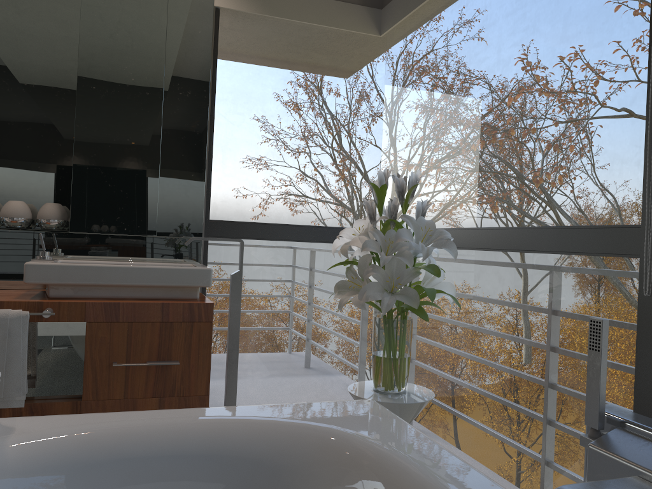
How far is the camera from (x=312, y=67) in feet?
29.6

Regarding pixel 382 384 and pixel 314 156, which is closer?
pixel 382 384

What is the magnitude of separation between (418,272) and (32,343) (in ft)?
5.12

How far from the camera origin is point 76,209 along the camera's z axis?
267 cm

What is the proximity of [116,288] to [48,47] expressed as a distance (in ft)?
4.42

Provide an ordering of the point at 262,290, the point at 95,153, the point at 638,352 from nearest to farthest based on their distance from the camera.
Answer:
1. the point at 638,352
2. the point at 95,153
3. the point at 262,290

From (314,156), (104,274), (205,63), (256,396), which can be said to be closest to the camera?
(104,274)

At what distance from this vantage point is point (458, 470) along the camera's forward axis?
4.07 ft

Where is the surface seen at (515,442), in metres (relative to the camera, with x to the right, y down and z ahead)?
(1.77, 1.90, 5.27)

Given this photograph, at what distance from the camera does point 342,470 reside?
1.36 metres

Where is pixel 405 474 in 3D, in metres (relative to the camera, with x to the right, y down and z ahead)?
(0.17, 0.52, 1.24)

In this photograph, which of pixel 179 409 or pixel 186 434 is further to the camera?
pixel 179 409

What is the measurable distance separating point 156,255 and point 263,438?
157 cm

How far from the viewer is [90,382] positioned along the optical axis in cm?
228

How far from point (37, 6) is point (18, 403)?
1936mm

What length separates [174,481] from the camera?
139 cm

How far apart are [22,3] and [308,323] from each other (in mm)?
6705

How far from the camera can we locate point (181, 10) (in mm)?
2841

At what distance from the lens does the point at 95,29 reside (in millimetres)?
2691

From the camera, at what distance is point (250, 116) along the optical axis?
5.55 metres

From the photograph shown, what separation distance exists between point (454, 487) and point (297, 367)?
7.59m

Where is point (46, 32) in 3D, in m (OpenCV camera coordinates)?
(-1.40, -1.04, 2.84)

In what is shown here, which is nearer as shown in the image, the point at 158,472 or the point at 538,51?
the point at 158,472
